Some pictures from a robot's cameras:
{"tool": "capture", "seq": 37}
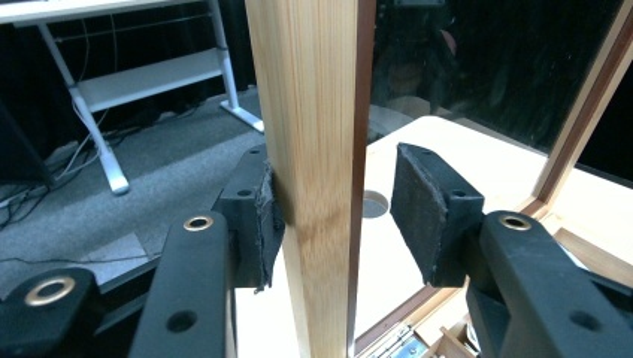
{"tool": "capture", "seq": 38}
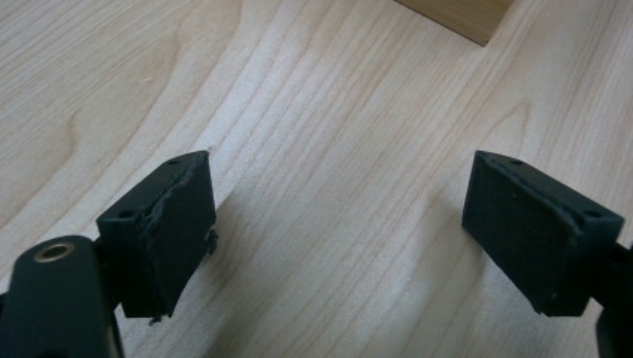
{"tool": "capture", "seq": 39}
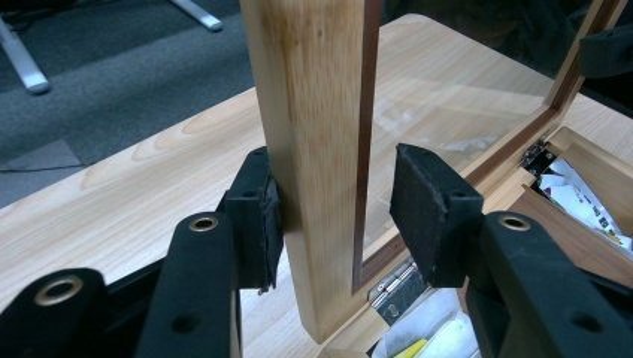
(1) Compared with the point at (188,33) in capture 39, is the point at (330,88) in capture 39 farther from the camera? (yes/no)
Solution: No
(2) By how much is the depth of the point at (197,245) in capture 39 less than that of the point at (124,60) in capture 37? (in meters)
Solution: 1.61 m
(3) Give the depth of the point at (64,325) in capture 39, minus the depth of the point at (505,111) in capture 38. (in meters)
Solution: -0.07 m
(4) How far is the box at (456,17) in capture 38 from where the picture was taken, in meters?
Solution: 0.13 m
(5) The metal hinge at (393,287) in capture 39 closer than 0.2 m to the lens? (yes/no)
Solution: Yes
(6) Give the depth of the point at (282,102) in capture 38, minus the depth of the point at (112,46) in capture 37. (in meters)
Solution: -1.50 m
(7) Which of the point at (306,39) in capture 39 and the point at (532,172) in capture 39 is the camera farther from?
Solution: The point at (532,172) in capture 39
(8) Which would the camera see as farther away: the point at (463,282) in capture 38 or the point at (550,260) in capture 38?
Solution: The point at (463,282) in capture 38
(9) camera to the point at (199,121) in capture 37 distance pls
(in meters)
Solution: 1.97 m
